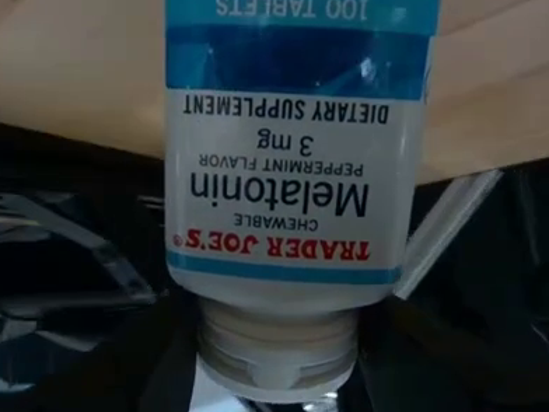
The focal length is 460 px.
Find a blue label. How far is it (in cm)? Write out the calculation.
Position in the image: (205, 3)
Opposite edges: (166, 2), (437, 11)
Size in the image = √((437 − 166)² + (11 − 2)²) = 271 px
Actual size ≈ 4.6 cm
Distance = focal length × actual size / size in the image = 460 × 4.6 / 271 = 7.8 cm
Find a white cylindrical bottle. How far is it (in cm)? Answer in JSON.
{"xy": [299, 45], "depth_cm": 7.5}
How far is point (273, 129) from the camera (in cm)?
7.9
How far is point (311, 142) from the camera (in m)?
0.079
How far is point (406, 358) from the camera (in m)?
0.079
